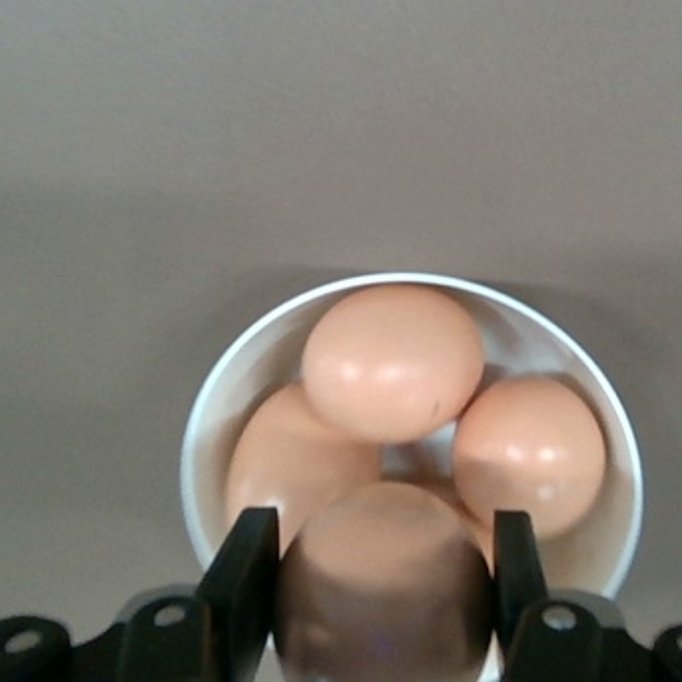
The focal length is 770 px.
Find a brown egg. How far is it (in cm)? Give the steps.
Location: (391, 357)
Opposite edges: (304, 363), (483, 363)
Apparent size = 483 − 304 = 179 px
Real size ≈ 4.5 cm
Distance = focal length × real size / apparent size = 770 × 4.5 / 179 = 19.4 cm
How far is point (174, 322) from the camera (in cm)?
23.9
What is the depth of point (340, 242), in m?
0.231
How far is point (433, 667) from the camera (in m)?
0.128
